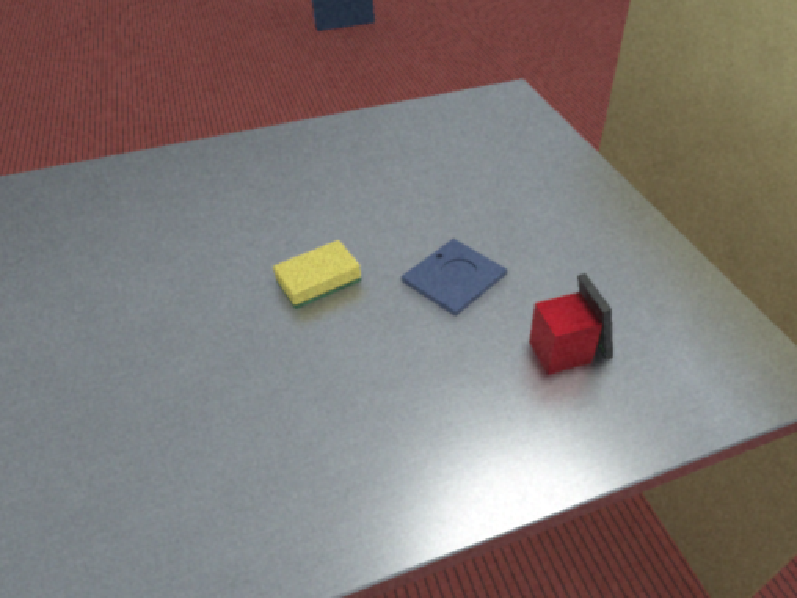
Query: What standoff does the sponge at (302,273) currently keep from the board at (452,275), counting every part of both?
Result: 4.7 centimeters.
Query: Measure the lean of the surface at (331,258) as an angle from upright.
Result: 90°.
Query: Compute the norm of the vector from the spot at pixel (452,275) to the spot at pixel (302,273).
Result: 17.6 centimeters.
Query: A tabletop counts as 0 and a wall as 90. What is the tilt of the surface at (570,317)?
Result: 0°.
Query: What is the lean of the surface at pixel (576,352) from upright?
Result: 0°.
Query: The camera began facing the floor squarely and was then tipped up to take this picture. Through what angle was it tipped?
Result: 45°.
